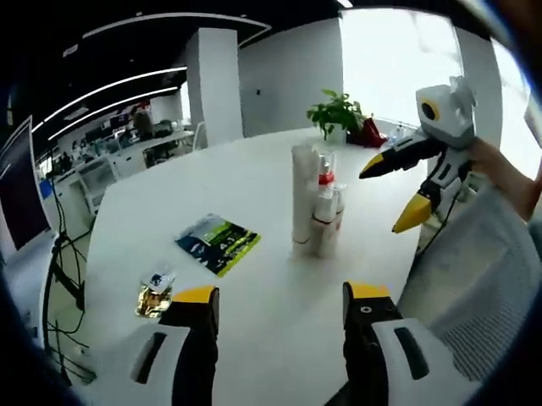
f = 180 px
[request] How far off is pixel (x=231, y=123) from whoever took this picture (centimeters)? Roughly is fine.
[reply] 284 centimetres
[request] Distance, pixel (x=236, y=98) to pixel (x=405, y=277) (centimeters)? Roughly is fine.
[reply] 327 centimetres
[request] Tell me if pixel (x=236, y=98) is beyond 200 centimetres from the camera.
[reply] yes
